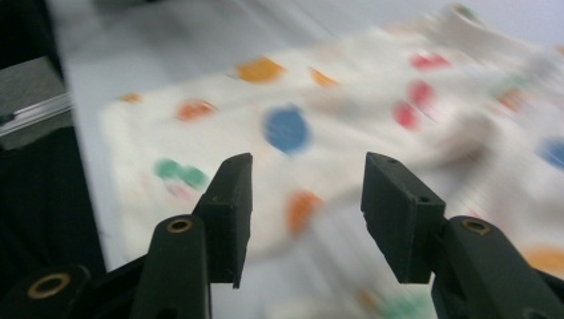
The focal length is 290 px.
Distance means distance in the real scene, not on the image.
How far are the spot at <305, 295> and the spot at <355, 44> from each other?
18.6 centimetres
Which is more close to camera, the spot at <144, 164> or the spot at <103, 97>?
the spot at <144, 164>
Could you work out the distance between the spot at <144, 164> and the spot at <124, 297>?
12.5 centimetres
the depth at the spot at <124, 297>?
6.1 centimetres
Tell me the distance from the viewpoint to the spot at <56, 261>.
22.6 centimetres
Taking the spot at <162, 196> as the closer one, how much farther is the spot at <355, 44>?
6.4 centimetres
For the log: distance between the spot at <103, 97> and the spot at <162, 196>?
9.8 centimetres
Let me know whether the spot at <305, 295> is farther from the camera than 20 centimetres.
no
